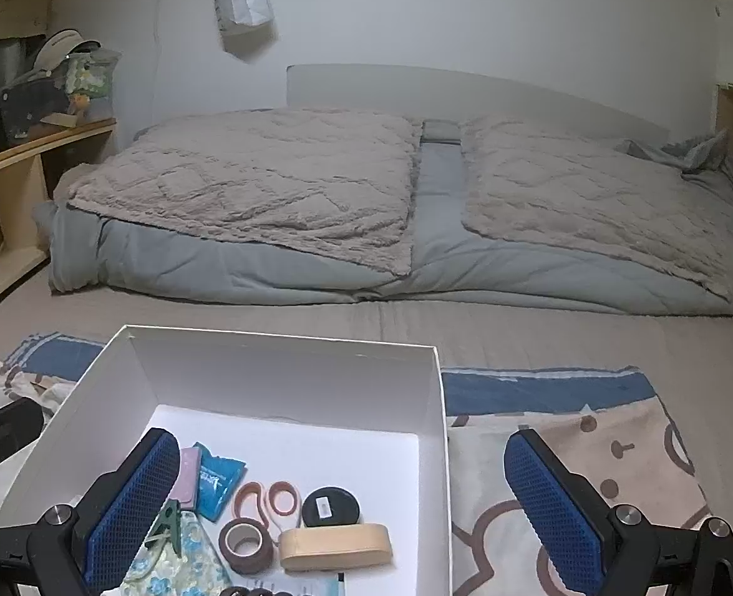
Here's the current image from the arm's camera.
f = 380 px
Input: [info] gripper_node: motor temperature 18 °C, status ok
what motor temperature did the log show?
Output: 18 °c
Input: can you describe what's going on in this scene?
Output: an open white box holding small items like tape, scissors and a blue packet sits on a cartoon-patterned cloth. behind it is bedding with fluffy beige covers against a pale wall, and there's a wooden shelf off to the left. two black gripper fingers with blue pads reach in from the bottom.
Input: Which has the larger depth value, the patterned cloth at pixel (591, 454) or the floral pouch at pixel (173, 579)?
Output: The patterned cloth.
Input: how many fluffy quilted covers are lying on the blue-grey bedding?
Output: two of them
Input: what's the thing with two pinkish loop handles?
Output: it's a pair of scissors.
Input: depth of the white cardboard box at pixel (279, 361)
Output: 339 millimetres.
